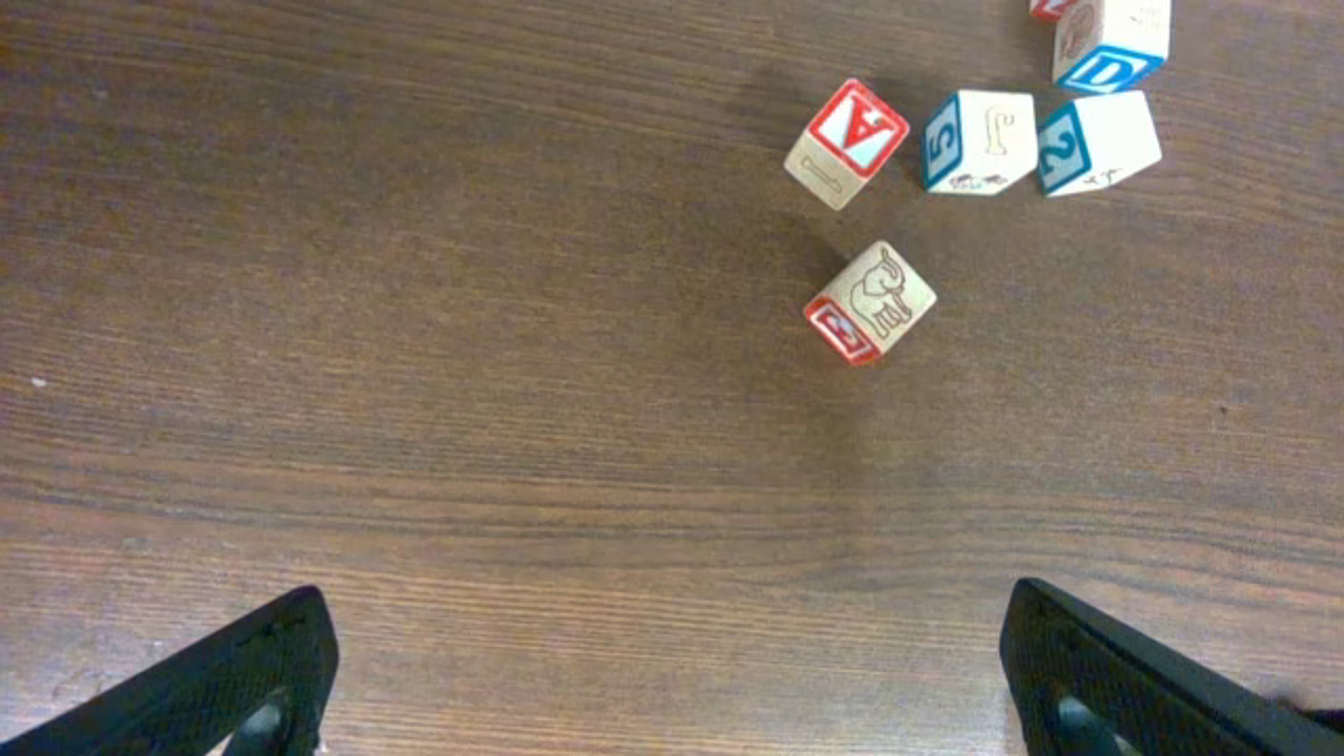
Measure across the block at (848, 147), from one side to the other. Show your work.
True size ≈ 2.9 cm
Opposite edges: (815, 120), (877, 171)
Apparent size = √((877 - 815)² + (171 - 120)²) = 80 px
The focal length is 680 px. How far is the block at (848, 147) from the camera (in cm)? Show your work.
Distance from the camera = focal length · true size / apparent size = 680 · 2.9 / 80 = 24.6 cm
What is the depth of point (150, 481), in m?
0.234
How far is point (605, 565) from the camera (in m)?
0.248
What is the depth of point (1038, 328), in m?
0.282
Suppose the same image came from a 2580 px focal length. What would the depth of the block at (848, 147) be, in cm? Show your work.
Distance from the camera = focal length · true size / apparent size = 2580 · 2.9 / 80 = 93.5 cm
